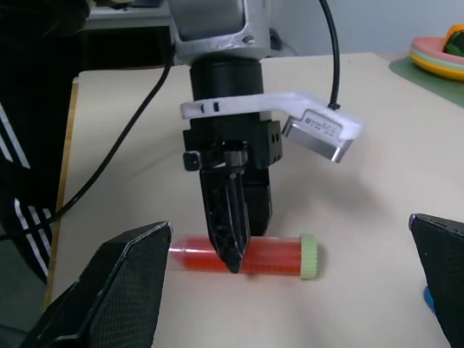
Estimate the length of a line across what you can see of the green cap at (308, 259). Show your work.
True size ≈ 3.2 cm
Endpoints: (308, 279), (309, 235)
Size in pixels = sqrt((309 - 308)^2 + (279 - 235)^2) = 44 px
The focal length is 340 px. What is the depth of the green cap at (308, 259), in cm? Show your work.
Depth = focal length * true size / size in pixels = 340 * 3.2 / 44 = 24.7 cm
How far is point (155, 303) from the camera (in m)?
0.087
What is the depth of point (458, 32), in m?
0.627
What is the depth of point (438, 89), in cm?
60.0
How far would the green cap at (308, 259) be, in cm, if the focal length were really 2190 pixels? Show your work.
Depth = focal length * true size / size in pixels = 2190 * 3.2 / 44 = 159.3 cm
